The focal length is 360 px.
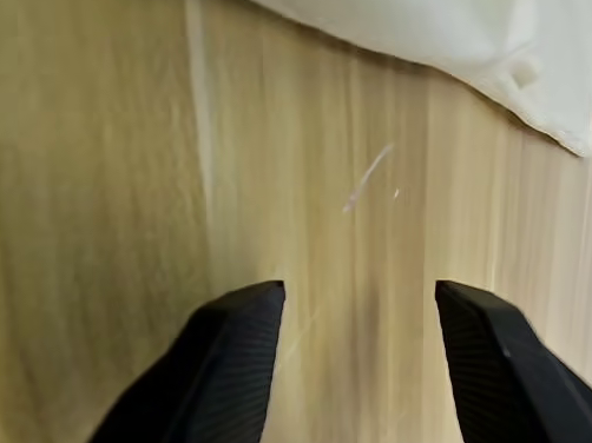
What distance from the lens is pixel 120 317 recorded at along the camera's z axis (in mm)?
84

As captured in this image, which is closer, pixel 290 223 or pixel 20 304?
pixel 20 304

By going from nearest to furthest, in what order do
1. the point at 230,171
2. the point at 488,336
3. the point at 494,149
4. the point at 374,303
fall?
1. the point at 488,336
2. the point at 230,171
3. the point at 374,303
4. the point at 494,149

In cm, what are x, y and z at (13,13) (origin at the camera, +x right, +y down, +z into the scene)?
(-5.2, -3.8, 7.4)

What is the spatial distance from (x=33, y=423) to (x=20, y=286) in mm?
30

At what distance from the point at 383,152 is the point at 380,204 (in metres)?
0.02

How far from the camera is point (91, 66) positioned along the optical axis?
0.264 feet

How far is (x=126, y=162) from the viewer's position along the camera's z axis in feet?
0.28

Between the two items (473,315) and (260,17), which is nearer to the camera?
(473,315)

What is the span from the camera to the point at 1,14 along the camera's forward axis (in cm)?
7.3

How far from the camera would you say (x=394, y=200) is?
0.14 m

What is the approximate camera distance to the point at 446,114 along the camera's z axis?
158 millimetres

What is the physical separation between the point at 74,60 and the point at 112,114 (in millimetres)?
11

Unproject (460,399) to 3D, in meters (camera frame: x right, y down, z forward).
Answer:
(0.036, 0.039, 0.073)

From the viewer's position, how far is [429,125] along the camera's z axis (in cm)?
15.1

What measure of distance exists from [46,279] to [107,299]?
1.2 centimetres

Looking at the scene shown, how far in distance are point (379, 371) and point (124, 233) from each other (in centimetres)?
11.1

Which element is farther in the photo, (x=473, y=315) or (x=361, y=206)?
(x=361, y=206)

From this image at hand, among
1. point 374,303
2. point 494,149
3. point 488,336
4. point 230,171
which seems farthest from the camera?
point 494,149

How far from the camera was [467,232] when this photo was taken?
0.596 feet

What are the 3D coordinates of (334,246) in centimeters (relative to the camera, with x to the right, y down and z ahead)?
(1.3, 0.9, 12.3)

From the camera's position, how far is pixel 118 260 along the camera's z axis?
3.27 inches
